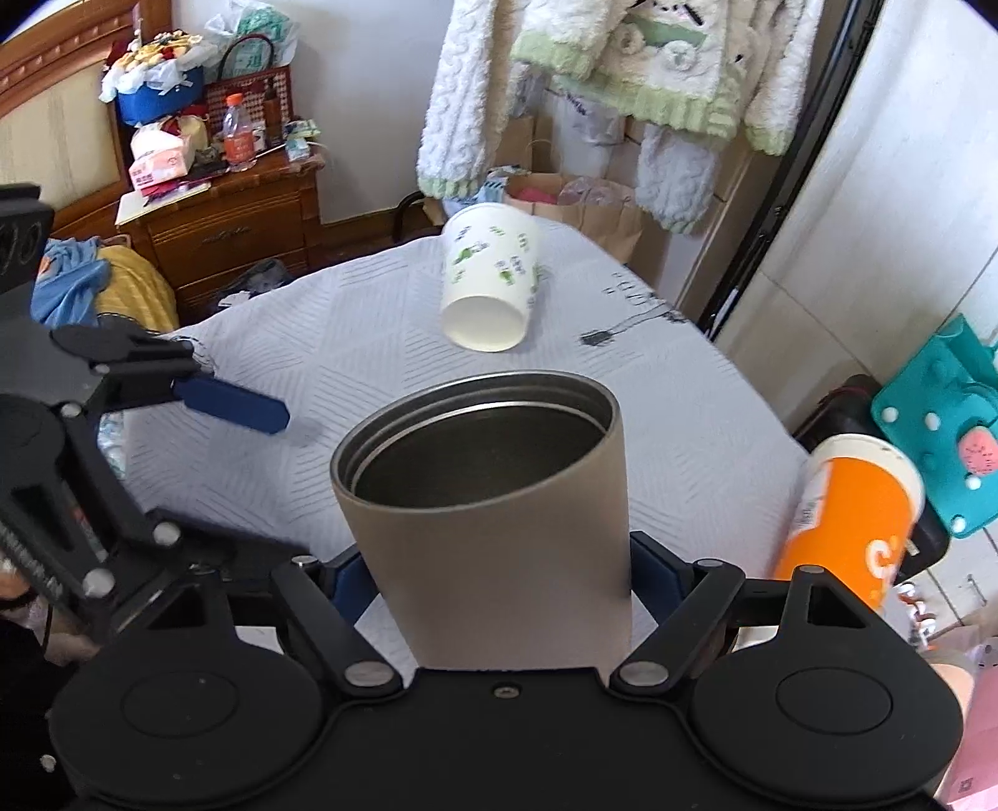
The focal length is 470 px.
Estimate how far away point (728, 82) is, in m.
0.463
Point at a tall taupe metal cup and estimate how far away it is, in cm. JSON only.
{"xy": [493, 518], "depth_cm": 8.3}
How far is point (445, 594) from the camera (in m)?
0.092
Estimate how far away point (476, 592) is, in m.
0.091
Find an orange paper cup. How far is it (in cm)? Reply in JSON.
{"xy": [849, 512], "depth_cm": 19.5}
